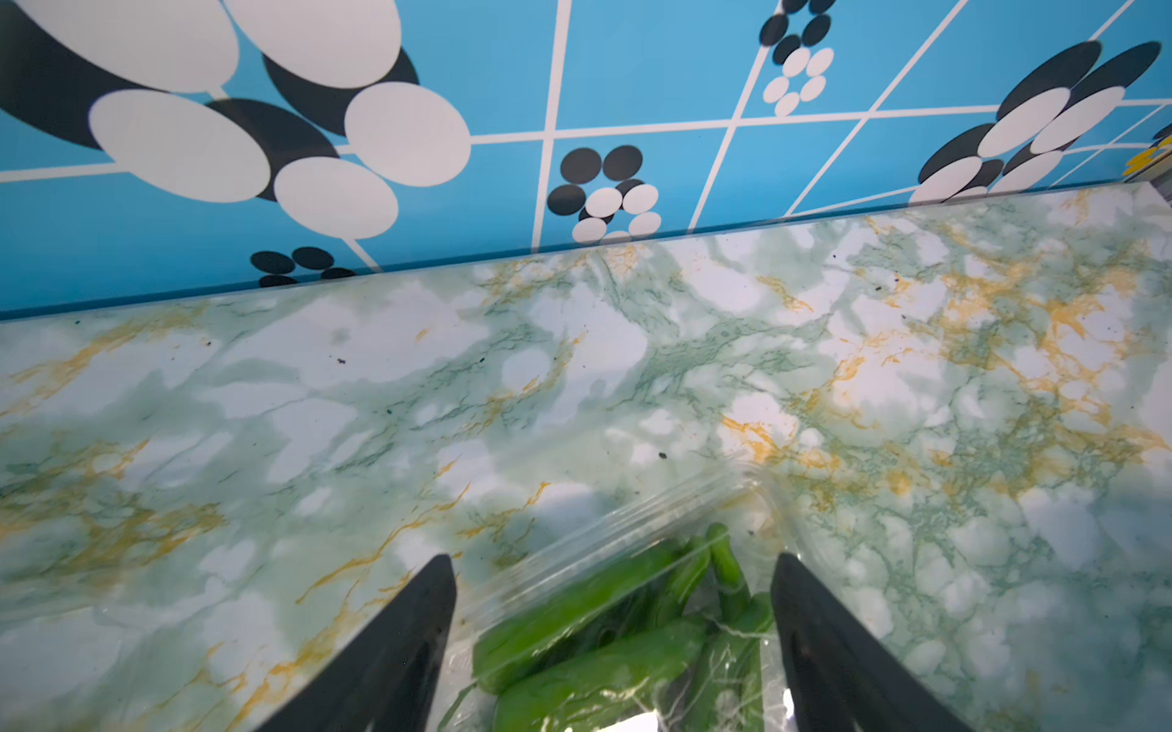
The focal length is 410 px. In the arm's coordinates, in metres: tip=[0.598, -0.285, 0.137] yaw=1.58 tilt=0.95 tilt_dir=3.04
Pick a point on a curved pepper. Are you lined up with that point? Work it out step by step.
Curved pepper: at (583, 695)
Where the gripper would land if lowered straight down: (569, 571)
Offset right in the image ≈ 0.004 m
Offset up in the image ≈ -0.037 m
Image right, in the arm's axes = (cos(yaw), sin(yaw)) = (cos(1.58), sin(1.58)) = (-0.009, 1.000)
Image up, in the arm's axes = (-sin(yaw), cos(yaw)) = (-1.000, -0.009)
Move = offset right × image right + offset up × image up = 0.004 × (-0.009, 1.000) + (-0.037) × (-1.000, -0.009) = (0.037, 0.004) m
New position = tip + move = (0.598, -0.285) + (0.037, 0.004) = (0.635, -0.281) m
Length of the move = √(0.037² + 0.004²) = 0.037 m
Lined up (within 0.02 m)? 0.037 ≥ 0.02, so no
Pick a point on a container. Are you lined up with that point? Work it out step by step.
Container: at (563, 657)
Where the gripper would land if lowered straight down: (569, 571)
Offset right in the image ≈ -0.002 m
Offset up in the image ≈ -0.030 m
Image right, in the arm's axes = (cos(yaw), sin(yaw)) = (cos(1.58), sin(1.58)) = (-0.009, 1.000)
Image up, in the arm's axes = (-sin(yaw), cos(yaw)) = (-1.000, -0.009)
Move = offset right × image right + offset up × image up = -0.002 × (-0.009, 1.000) + (-0.030) × (-1.000, -0.009) = (0.030, -0.002) m
New position = tip + move = (0.598, -0.285) + (0.030, -0.002) = (0.628, -0.287) m
Length of the move = √(0.030² + (-0.002)²) = 0.030 m
Lined up (within 0.02 m)? 0.030 ≥ 0.02, so no
